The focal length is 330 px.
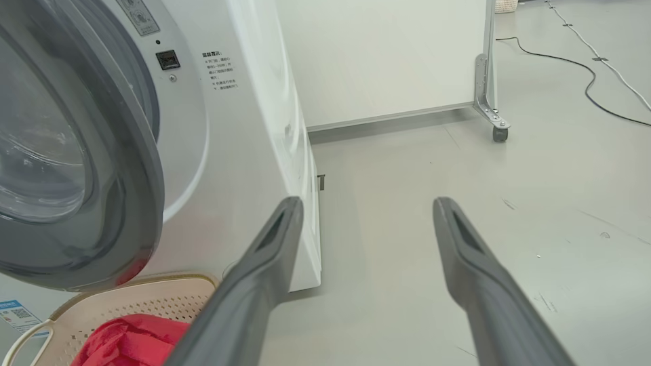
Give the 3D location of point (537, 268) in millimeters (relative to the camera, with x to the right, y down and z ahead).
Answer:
(371, 152, 557)

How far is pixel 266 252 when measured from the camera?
0.080 m

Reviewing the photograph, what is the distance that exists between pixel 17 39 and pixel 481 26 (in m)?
0.951

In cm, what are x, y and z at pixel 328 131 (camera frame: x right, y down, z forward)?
(1.0, -17.5, 114.4)

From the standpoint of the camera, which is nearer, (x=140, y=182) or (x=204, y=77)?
(x=140, y=182)

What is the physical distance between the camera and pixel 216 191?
456 millimetres

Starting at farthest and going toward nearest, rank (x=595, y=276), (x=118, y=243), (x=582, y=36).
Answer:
(x=582, y=36), (x=595, y=276), (x=118, y=243)

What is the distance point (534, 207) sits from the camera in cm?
67.9

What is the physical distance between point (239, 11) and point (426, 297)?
1.641ft

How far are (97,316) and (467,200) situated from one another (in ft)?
2.379

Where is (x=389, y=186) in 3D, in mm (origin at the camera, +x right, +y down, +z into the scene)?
(162, 10, 837)

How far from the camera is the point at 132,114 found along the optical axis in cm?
26.8

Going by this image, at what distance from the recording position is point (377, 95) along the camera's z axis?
0.991 m

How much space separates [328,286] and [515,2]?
2583mm

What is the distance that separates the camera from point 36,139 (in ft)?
1.488

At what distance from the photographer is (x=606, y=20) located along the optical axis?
167.9 cm

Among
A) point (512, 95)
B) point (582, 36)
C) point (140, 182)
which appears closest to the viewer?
point (140, 182)

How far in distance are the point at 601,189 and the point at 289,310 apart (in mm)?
706

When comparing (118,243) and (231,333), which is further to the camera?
(118,243)

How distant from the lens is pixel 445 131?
1007 millimetres

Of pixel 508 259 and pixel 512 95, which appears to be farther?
pixel 512 95

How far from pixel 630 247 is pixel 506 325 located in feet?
2.340

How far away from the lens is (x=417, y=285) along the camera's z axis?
0.581 meters
